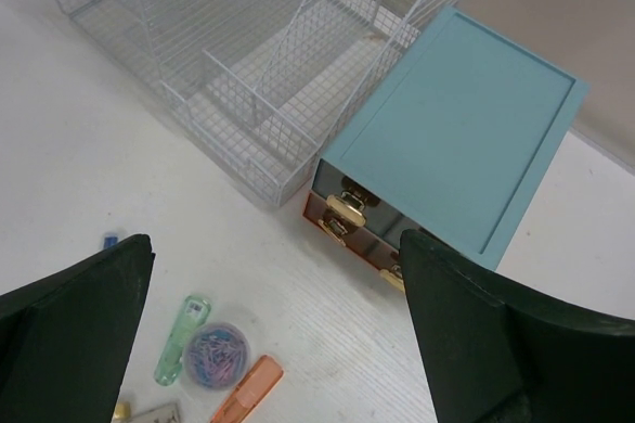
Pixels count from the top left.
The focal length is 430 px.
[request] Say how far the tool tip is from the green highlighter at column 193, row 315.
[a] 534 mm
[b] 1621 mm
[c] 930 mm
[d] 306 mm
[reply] d
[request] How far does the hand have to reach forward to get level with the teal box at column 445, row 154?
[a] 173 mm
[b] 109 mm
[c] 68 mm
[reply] a
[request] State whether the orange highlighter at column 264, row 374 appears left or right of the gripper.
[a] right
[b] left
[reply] b
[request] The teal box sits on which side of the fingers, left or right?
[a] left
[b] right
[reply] b
